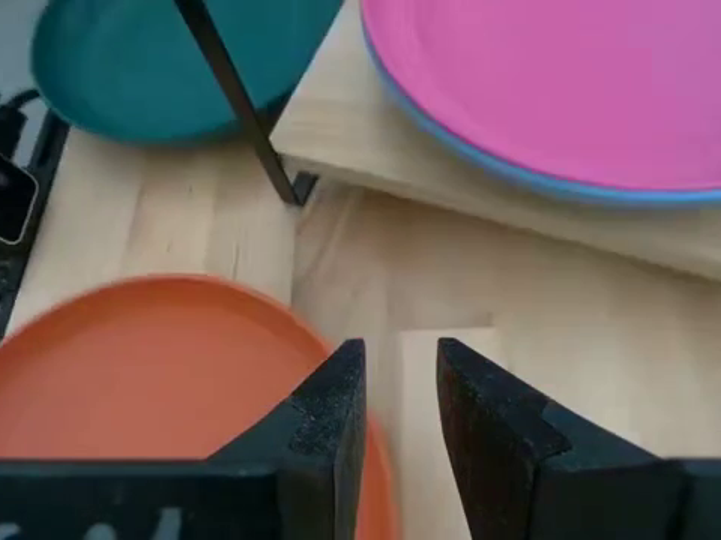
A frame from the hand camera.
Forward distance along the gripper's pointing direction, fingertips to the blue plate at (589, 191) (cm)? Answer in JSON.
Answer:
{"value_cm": 5.0}
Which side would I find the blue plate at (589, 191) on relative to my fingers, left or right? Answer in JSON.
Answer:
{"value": "right"}
